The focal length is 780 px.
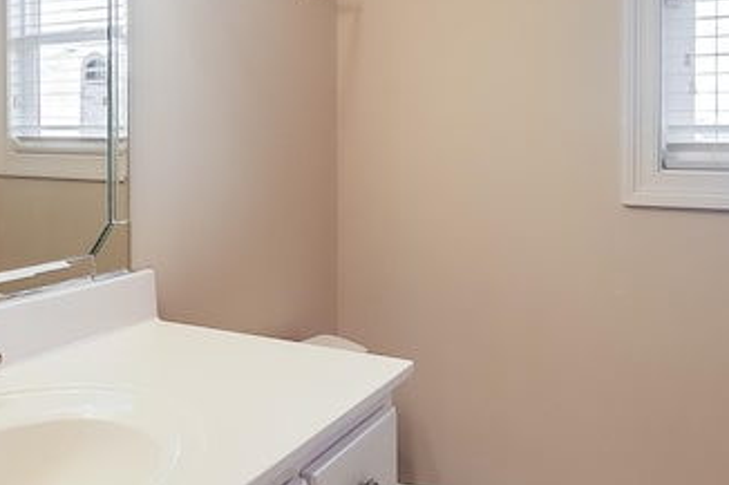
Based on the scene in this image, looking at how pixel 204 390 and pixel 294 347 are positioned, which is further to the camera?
pixel 294 347

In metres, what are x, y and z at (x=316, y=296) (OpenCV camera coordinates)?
(-0.13, 0.14, 2.05)

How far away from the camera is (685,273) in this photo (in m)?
1.81

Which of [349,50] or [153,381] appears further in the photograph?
[349,50]

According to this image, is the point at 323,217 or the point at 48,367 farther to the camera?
the point at 323,217

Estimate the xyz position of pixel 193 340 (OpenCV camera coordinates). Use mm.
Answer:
(-297, 169, 1325)

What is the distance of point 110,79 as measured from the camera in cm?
139

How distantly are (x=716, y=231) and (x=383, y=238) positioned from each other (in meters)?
0.77

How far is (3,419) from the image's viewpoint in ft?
3.13

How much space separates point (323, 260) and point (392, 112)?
0.43 m

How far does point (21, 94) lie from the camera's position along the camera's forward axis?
1.25 m

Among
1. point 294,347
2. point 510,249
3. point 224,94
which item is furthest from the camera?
point 510,249

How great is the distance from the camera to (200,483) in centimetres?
79

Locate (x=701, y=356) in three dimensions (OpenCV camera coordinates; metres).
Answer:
(0.73, 0.25, 1.82)

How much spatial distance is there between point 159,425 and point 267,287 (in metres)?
0.88

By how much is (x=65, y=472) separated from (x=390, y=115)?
51.7 inches

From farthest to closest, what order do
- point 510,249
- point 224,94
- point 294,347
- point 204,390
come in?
point 510,249, point 224,94, point 294,347, point 204,390

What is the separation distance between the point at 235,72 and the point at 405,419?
1026mm

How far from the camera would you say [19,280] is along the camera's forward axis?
123 cm

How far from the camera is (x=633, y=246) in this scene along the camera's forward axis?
1.84m

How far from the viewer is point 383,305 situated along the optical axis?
83.0 inches

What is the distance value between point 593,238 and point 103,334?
1.13 metres

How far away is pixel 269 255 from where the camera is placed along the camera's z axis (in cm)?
183
